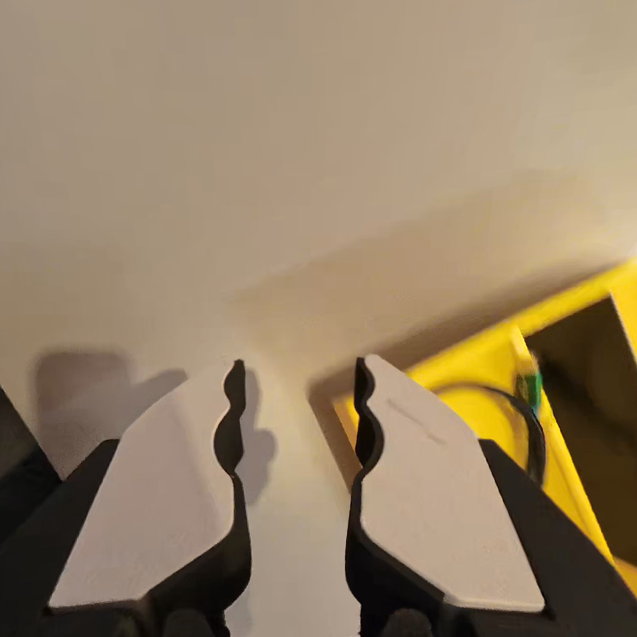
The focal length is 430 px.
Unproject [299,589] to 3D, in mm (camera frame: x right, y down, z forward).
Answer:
(-12, 171, 244)

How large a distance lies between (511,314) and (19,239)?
0.320 metres

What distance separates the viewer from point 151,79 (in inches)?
11.34

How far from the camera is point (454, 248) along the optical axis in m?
0.320

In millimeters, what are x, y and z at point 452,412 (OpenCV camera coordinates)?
(32, 23, 101)

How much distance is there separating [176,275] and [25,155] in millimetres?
105

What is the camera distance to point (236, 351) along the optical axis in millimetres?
267

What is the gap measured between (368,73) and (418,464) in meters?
0.310

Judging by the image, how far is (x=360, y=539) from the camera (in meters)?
0.067

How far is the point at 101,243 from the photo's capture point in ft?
0.853

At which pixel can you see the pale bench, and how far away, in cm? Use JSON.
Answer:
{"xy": [235, 98], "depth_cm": 30.0}

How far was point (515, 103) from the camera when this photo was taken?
1.166 feet

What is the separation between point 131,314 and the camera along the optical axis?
0.256 m

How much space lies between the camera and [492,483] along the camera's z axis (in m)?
0.079

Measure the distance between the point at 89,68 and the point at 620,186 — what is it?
384mm

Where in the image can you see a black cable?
(529, 423)
